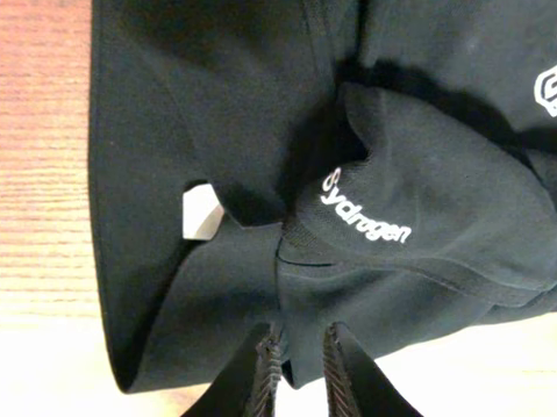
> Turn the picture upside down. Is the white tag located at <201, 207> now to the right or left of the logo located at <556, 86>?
right
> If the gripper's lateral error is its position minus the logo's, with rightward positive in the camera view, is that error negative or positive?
negative
